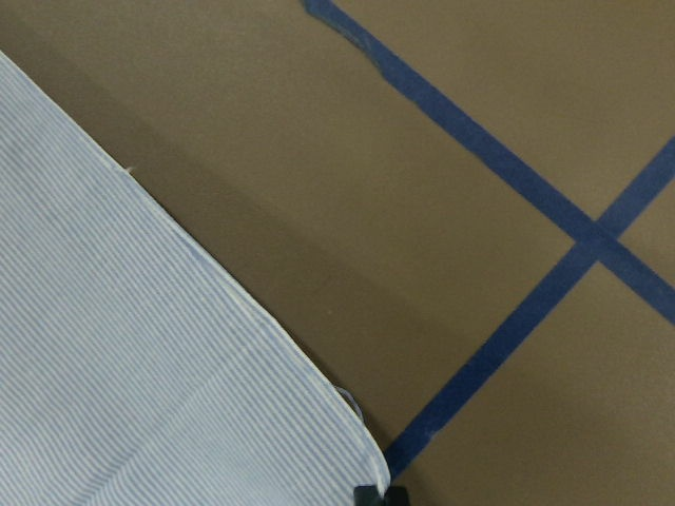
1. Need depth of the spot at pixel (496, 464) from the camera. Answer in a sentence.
The depth is 7.2 inches.
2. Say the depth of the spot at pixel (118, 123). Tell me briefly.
8.0 inches.
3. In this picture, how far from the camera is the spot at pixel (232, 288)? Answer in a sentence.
That's 7.6 inches.
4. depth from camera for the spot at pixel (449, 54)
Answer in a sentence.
That's 7.4 inches.
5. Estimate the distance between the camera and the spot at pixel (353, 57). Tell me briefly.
7.6 inches or so.
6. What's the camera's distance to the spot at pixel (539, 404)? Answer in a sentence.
I'd say 7.1 inches.
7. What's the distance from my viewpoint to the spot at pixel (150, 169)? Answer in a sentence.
The camera is 7.9 inches from the spot at pixel (150, 169).
